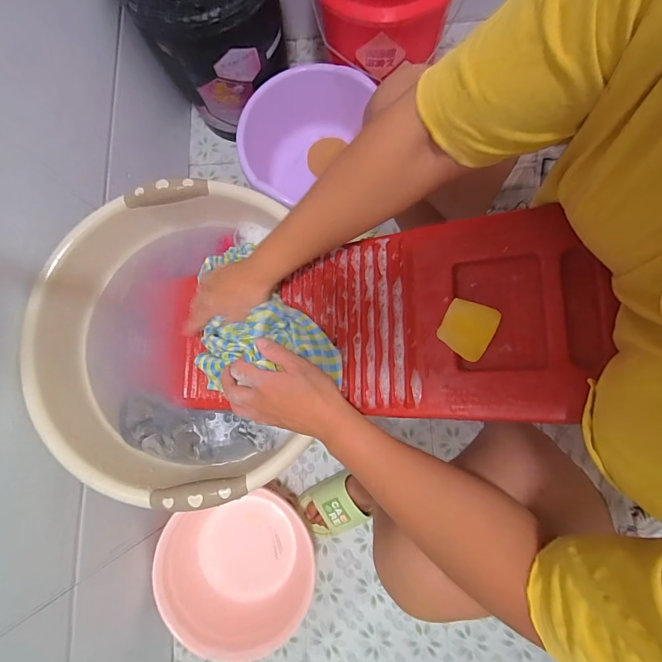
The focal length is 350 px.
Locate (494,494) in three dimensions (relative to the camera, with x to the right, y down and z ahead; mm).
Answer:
(141, 141, 304)

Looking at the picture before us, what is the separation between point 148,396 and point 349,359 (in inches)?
12.34

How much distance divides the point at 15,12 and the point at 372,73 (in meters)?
0.697

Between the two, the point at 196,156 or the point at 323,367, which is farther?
the point at 196,156

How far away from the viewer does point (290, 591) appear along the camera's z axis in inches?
29.47

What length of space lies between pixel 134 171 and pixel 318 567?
1.108 metres

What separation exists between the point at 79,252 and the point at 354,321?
40.9 centimetres

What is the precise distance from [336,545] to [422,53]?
110.7cm

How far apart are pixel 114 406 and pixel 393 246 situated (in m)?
0.446

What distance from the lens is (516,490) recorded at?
35.1cm

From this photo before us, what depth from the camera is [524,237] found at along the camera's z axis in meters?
0.325

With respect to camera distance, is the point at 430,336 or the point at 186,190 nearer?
the point at 430,336

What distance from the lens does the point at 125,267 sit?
0.534 meters

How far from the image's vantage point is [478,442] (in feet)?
1.390

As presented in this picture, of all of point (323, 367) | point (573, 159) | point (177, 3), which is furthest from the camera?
point (177, 3)

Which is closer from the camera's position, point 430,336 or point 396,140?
point 396,140

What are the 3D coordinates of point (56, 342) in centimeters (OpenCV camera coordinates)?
(-38.9, 1.6, 50.0)

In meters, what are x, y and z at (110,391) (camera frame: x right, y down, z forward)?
(-0.314, 0.086, 0.503)

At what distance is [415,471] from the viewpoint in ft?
1.037

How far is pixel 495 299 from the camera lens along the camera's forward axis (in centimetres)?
34.4

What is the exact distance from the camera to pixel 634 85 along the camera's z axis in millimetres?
182

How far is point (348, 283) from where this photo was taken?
40.1cm

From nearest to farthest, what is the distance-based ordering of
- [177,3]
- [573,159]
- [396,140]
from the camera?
[573,159], [396,140], [177,3]
